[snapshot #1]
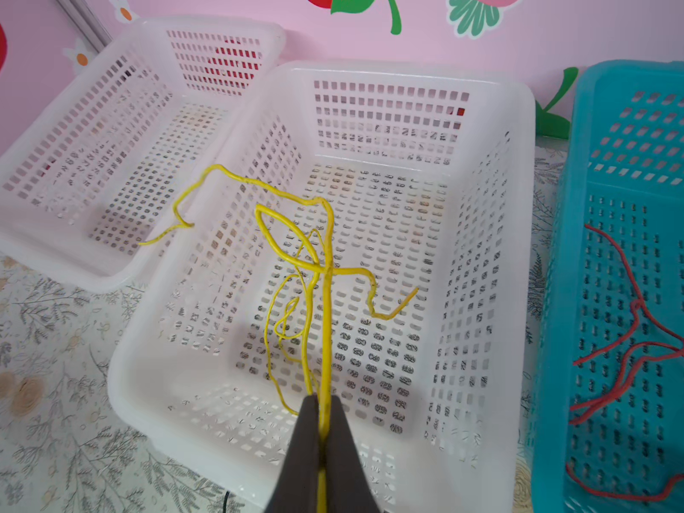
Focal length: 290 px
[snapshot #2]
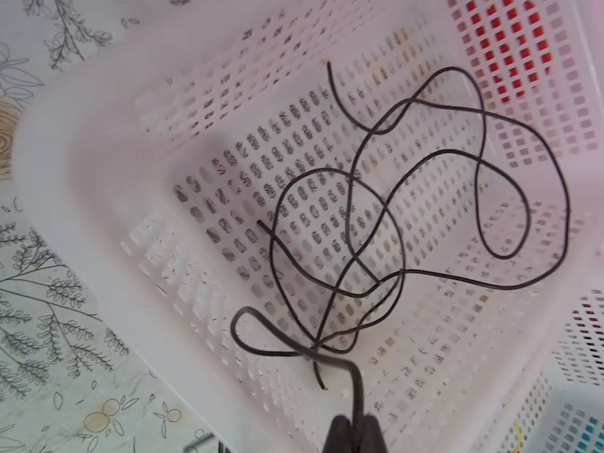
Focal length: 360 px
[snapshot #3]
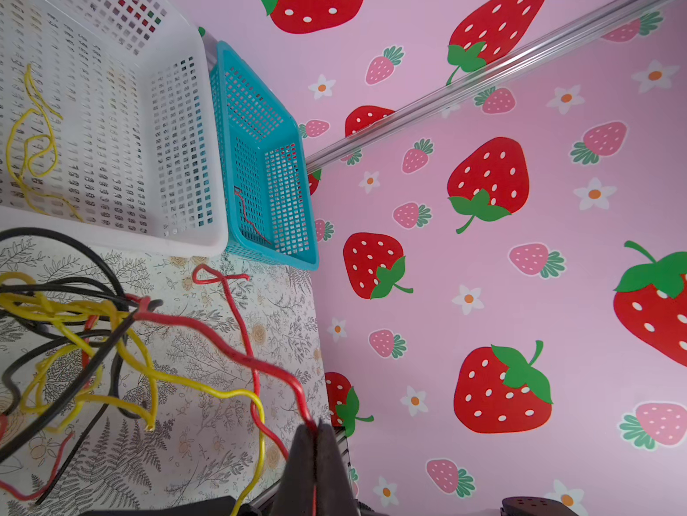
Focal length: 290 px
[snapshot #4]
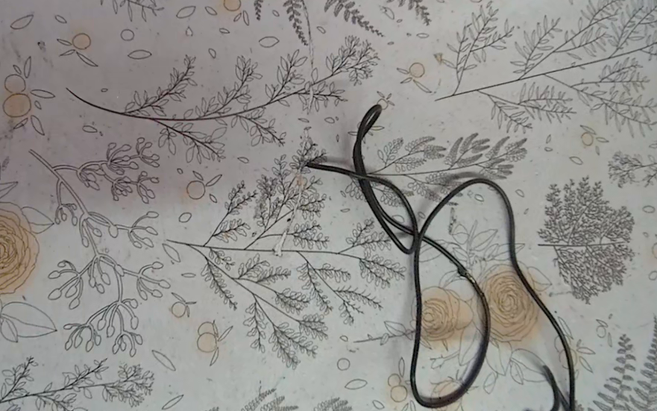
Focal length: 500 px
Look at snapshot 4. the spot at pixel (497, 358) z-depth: 28 cm.
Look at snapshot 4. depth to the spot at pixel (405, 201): 27 cm.
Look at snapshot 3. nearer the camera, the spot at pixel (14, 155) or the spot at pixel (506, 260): The spot at pixel (14, 155).
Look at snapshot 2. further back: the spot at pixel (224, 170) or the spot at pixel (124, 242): The spot at pixel (224, 170).
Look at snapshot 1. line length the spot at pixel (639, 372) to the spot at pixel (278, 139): 39 cm.
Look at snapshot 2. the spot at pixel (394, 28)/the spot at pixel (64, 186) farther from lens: The spot at pixel (394, 28).
